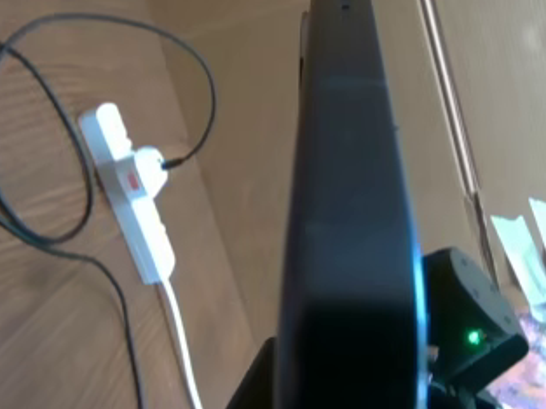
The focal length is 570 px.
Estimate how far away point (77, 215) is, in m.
0.54
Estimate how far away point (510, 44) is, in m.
0.91
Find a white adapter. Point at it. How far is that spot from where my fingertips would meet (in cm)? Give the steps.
Where the fingertips would meet: at (301, 367), depth ≈ 9.5 cm
White adapter: at (133, 173), depth ≈ 59.7 cm
Ahead = object depth - fingertip depth = 59.7 - 9.5 = 50.2 cm
Right of the fingertips ≈ -18.2 cm
Down from the fingertips ≈ -2.6 cm
Total distance = √(ahead² + right² + down²) = √(50.2² + (-18.2)² + (-2.6)²) = 53.5 cm
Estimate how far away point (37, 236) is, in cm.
46.7
